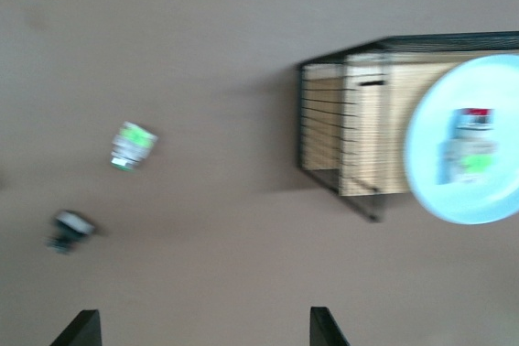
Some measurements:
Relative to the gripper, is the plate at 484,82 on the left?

no

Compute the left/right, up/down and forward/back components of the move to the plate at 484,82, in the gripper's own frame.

28.2 centimeters right, then 14.9 centimeters up, then 22.5 centimeters forward

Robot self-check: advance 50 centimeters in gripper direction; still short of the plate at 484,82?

no

